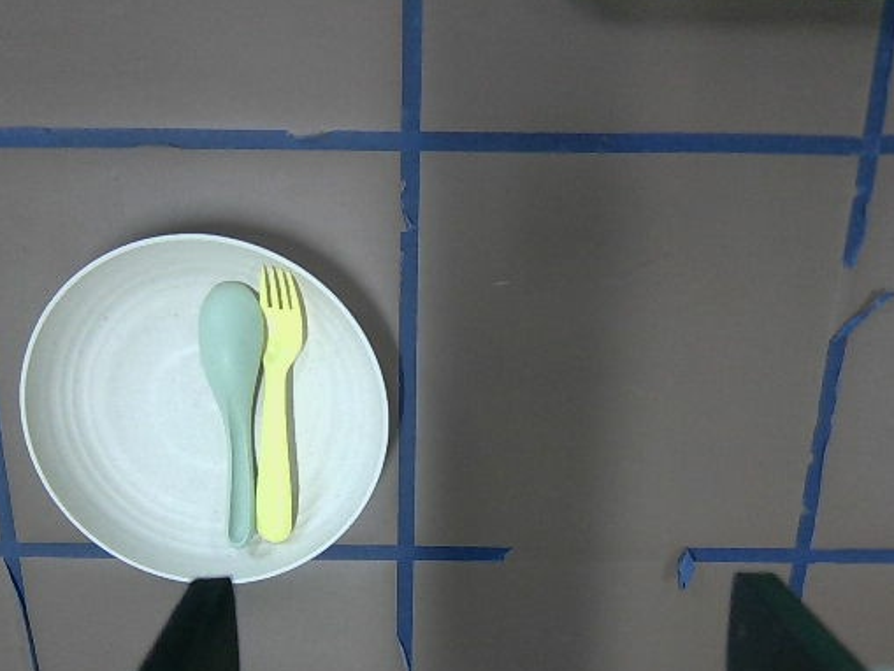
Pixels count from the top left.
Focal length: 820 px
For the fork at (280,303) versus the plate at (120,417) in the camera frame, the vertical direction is up.
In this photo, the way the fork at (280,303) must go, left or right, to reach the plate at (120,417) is left.
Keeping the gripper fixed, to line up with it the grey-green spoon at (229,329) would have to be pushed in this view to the right.
